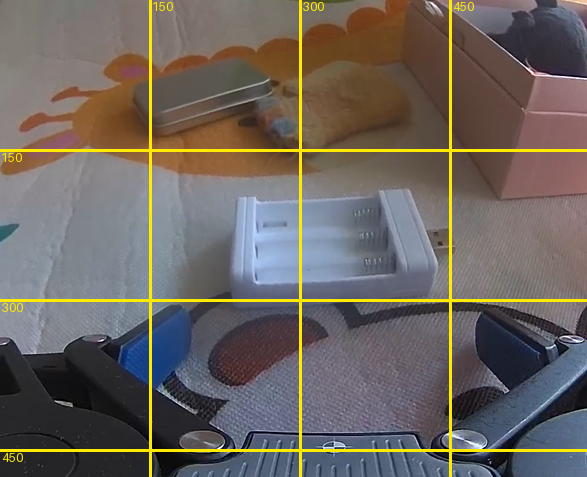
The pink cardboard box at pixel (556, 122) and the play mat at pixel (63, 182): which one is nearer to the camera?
The pink cardboard box is closest.
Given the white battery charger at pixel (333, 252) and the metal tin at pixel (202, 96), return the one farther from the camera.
The metal tin, it's more distant.
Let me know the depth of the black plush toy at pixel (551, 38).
Somewhere near 249 millimeters.
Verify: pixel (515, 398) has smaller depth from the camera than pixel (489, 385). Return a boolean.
True
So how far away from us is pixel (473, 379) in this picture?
Maybe 140 millimeters.
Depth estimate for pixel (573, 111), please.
I'd estimate 172 millimeters.
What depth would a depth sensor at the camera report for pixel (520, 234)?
I'd estimate 190 millimeters.
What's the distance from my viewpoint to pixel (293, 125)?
I'd say 246 millimeters.
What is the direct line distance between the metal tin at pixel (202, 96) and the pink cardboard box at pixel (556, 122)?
That's roughly 205 millimeters.
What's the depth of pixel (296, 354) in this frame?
It's roughly 152 millimeters from the lens.
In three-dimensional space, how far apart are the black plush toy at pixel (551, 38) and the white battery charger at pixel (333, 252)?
approx 229 millimeters
